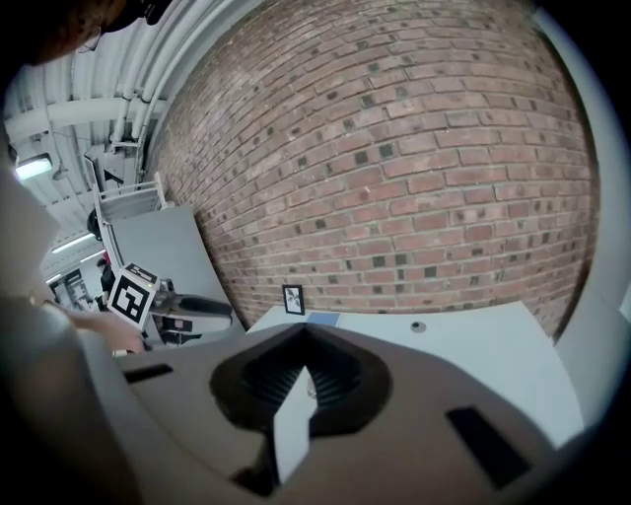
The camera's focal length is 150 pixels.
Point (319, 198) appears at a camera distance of fifty-one centimetres.
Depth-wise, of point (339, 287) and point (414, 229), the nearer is point (414, 229).
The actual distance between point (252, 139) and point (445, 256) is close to eighty-five centimetres.
